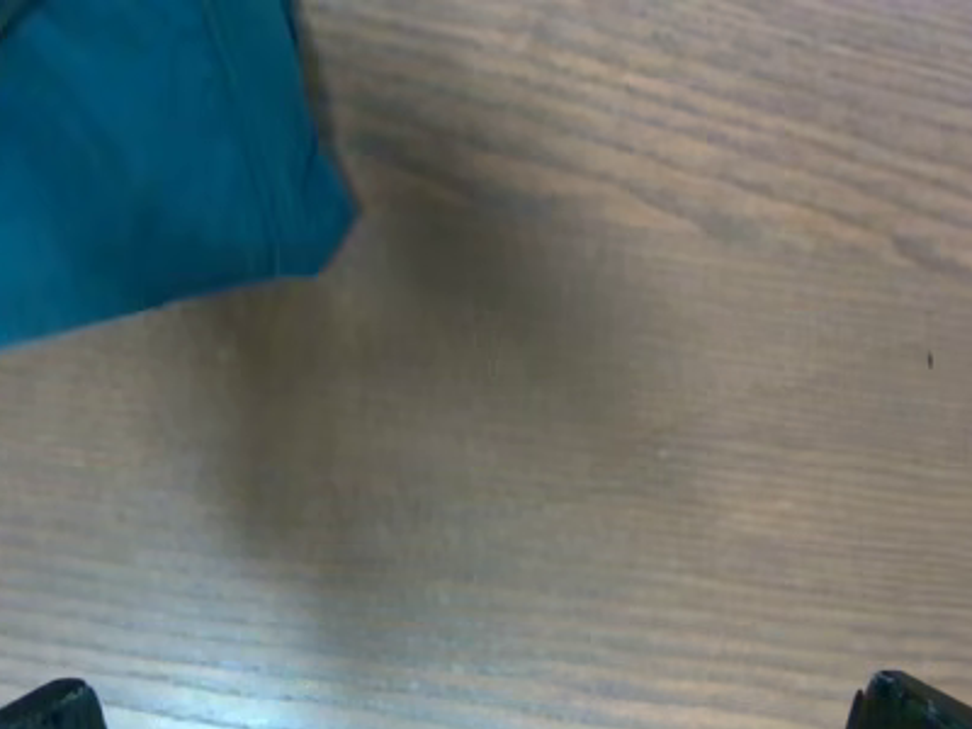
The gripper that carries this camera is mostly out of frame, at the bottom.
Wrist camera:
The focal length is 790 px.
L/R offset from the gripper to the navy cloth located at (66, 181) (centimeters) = left by 10.3
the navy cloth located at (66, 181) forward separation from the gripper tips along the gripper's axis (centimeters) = 13.3
